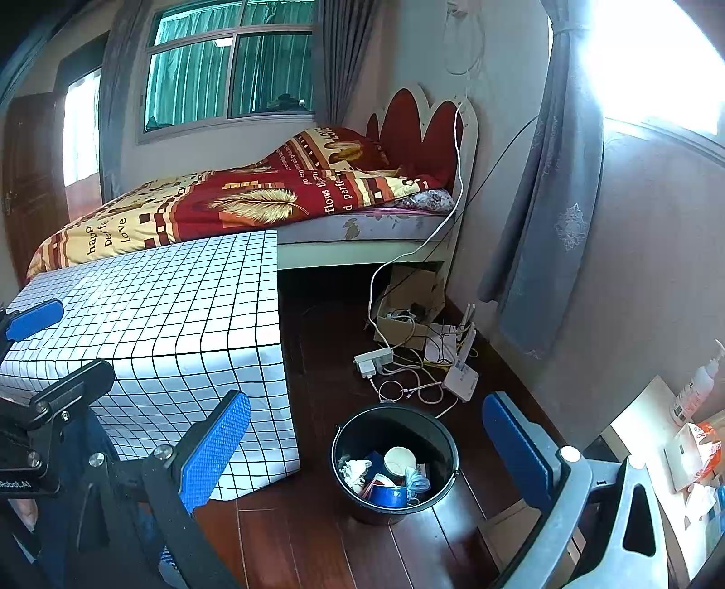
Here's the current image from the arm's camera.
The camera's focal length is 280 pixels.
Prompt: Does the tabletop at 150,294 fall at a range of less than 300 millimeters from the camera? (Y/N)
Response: N.

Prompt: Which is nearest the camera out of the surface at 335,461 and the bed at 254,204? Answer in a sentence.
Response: Looking at the surface at 335,461 and the bed at 254,204, the camera sits closer to the surface at 335,461.

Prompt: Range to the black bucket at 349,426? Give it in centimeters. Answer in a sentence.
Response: The z-distance from the camera to the black bucket at 349,426 is 52.1 centimeters.

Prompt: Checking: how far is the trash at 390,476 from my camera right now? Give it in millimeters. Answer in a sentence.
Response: Measured from the camera, the trash at 390,476 is 523 millimeters away.

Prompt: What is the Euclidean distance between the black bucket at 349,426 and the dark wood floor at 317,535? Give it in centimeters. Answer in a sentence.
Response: The estimated distance from the dark wood floor at 317,535 to the black bucket at 349,426 is 30.7 centimeters.

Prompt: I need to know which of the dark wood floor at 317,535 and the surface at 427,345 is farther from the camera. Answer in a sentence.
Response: Comparing the dark wood floor at 317,535 with the surface at 427,345, the object at greater depth is the surface at 427,345.

